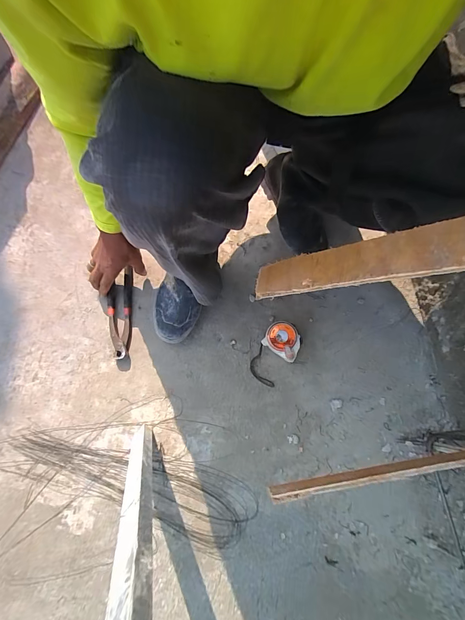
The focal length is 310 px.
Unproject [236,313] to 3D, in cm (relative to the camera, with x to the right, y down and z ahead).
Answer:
(0.9, 0.8, 65.8)

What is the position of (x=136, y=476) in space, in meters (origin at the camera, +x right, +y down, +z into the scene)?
(-0.129, 0.224, 0.412)

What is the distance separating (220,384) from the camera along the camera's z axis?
0.619 meters

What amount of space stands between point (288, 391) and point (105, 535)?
0.416 metres

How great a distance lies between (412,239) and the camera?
0.233 m

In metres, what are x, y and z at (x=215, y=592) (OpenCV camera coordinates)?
(-0.029, 0.477, 0.520)

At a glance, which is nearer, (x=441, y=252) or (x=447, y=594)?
(x=441, y=252)

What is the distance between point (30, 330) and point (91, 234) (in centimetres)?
25.0

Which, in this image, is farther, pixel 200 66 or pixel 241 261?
pixel 241 261

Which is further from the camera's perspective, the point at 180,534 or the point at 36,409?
the point at 36,409

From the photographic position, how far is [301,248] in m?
0.662

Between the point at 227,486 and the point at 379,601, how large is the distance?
0.307 meters

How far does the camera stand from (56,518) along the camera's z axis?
0.553 metres

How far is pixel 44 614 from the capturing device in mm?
513

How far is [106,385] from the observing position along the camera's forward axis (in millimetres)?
617

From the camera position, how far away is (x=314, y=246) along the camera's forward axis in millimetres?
670

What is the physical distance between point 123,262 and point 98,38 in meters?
0.425

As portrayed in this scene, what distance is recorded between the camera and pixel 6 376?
620 millimetres

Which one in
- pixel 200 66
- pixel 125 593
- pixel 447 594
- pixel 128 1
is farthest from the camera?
pixel 447 594

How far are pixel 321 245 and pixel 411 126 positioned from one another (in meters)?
0.310

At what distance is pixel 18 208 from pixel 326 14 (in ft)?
2.558

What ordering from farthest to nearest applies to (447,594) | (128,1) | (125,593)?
(447,594) > (125,593) > (128,1)

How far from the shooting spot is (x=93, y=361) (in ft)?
2.074
